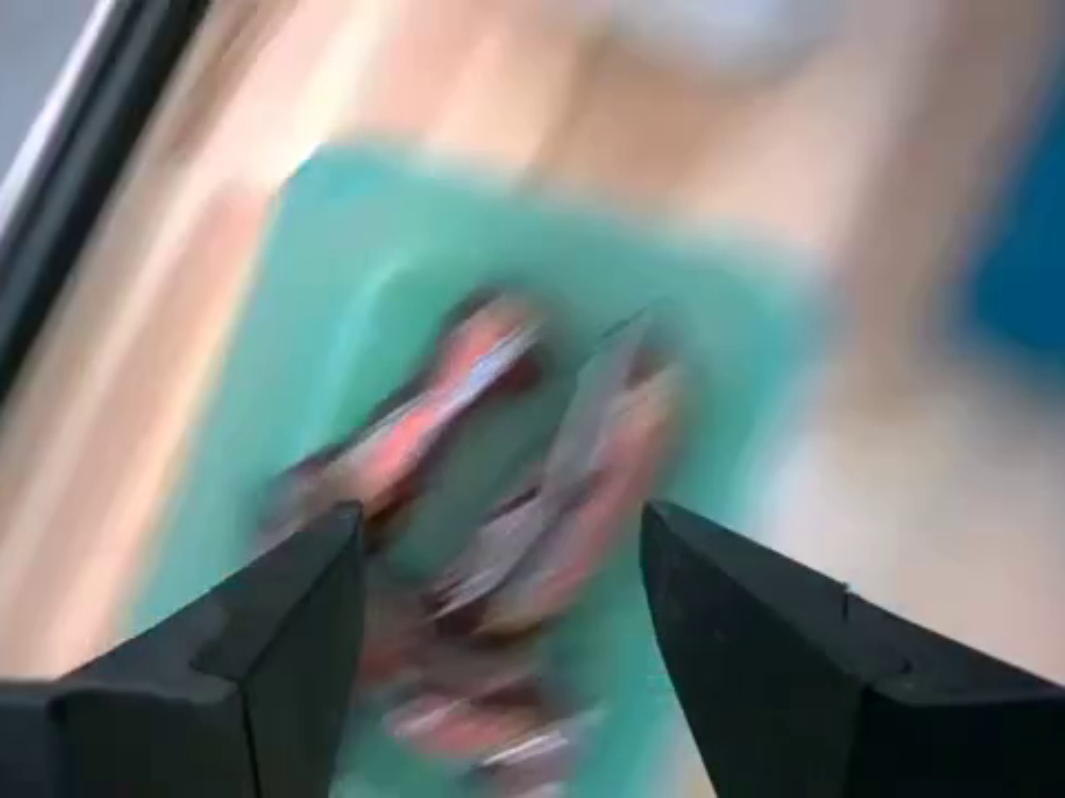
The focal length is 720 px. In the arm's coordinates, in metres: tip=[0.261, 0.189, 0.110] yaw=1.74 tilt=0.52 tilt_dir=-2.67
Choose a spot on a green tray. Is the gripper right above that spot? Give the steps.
Green tray: pixel (353, 284)
Where the gripper would land: (535, 523)
Gap right in the image ≈ -0.058 m
Gap up in the image ≈ 0.078 m
Image right, in the arm's axes = (cos(yaw), sin(yaw)) = (cos(1.74), sin(1.74)) = (-0.168, 0.986)
Image up, in the arm's axes = (-sin(yaw), cos(yaw)) = (-0.986, -0.168)
Move = gap right * image right + gap up * image up = -0.058 * (-0.168, 0.986) + 0.078 * (-0.986, -0.168) = (-0.067, -0.070) m
Target = tip + move = (0.261, 0.189) + (-0.067, -0.070) = (0.194, 0.119) m
Length of the move = sqrt((-0.067)^2 + (-0.070)^2) = 0.097 m
Lined up (within 0.02 m)? 0.097 >= 0.02, so no
